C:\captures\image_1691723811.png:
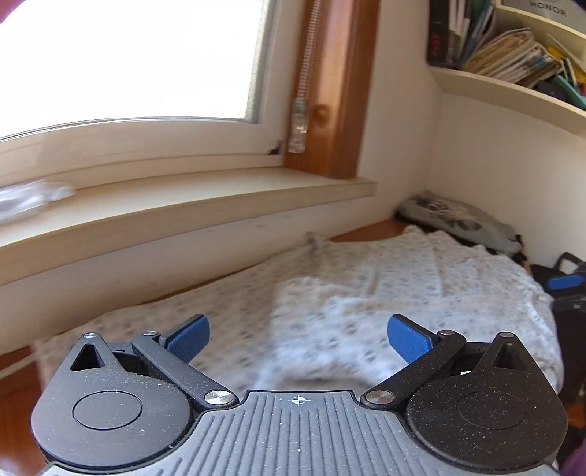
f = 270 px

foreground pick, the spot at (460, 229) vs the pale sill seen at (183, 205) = the pale sill seen at (183, 205)
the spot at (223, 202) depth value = 9.9 in
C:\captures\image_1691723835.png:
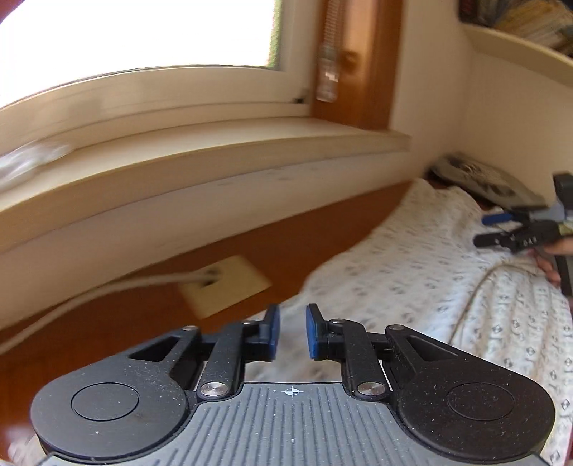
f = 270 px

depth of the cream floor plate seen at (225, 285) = 8.8 in
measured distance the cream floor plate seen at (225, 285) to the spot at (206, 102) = 8.7 in
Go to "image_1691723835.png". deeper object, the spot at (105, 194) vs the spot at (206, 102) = the spot at (206, 102)
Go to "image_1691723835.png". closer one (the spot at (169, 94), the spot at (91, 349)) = the spot at (91, 349)
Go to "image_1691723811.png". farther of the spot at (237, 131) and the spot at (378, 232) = the spot at (378, 232)
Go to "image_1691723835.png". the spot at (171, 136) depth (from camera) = 8.6 in
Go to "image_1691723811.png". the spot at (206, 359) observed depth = 7.9 in
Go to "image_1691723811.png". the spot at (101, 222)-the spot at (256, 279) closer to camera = the spot at (101, 222)
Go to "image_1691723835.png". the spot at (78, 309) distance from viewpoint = 6.7 in
